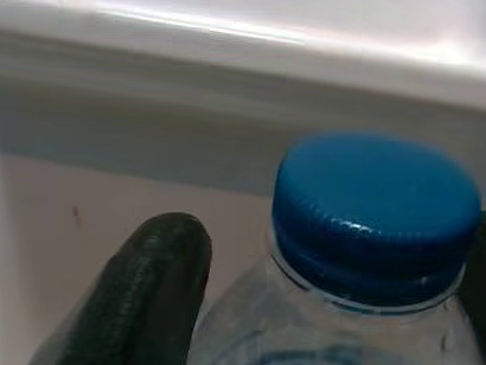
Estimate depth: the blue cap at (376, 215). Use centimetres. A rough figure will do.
7
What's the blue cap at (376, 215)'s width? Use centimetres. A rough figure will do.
3
